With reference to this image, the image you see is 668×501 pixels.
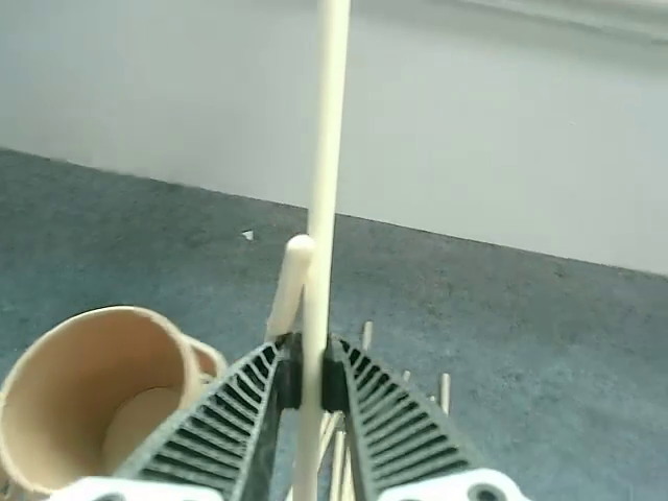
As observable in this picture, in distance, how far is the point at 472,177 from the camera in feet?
1.45

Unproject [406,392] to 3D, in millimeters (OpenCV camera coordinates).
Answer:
(13, 30, 99)

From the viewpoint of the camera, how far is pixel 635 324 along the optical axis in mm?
457

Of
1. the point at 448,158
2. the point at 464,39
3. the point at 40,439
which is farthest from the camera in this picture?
the point at 448,158

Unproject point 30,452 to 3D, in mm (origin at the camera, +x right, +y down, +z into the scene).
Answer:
(-130, 83, 194)

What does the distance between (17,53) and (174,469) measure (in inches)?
18.78

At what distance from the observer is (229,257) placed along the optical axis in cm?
46.5

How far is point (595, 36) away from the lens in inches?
12.74

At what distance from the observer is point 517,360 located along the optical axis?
1.381 ft

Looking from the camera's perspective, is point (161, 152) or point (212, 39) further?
point (161, 152)

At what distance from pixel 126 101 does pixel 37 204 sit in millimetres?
153

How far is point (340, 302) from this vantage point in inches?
17.47

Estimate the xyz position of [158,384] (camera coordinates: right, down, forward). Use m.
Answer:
(-0.106, 0.076, 0.268)

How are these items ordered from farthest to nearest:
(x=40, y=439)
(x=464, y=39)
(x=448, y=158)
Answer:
(x=448, y=158), (x=464, y=39), (x=40, y=439)

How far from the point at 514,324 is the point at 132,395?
0.33 m

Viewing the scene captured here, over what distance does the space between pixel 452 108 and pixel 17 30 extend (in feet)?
1.23

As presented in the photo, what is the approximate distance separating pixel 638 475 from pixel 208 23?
1.580ft

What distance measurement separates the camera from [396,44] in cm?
35.1

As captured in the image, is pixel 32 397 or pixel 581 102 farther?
pixel 581 102

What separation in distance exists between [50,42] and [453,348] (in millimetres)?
439

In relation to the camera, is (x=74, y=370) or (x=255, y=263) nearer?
(x=74, y=370)

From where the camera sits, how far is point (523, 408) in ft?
1.29

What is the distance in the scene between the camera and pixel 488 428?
38.0cm
